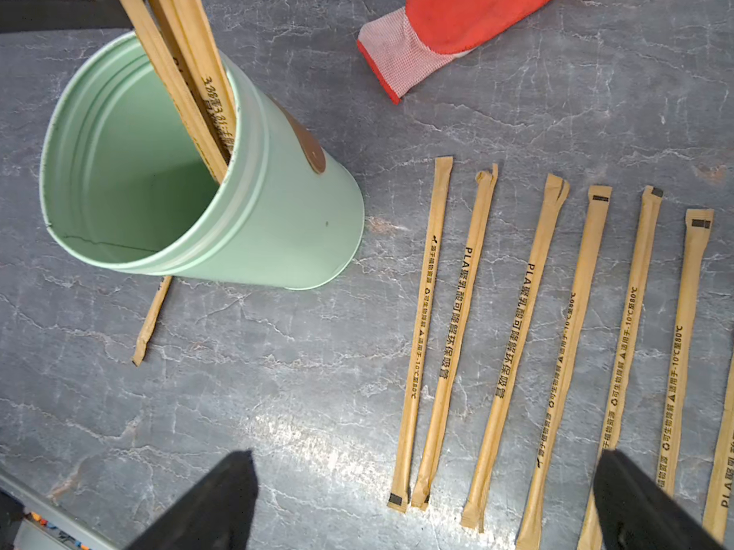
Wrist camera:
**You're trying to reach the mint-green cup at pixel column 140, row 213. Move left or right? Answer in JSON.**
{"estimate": "left"}

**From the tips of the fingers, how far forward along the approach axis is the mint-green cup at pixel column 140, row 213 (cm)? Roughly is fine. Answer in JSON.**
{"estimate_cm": 13}

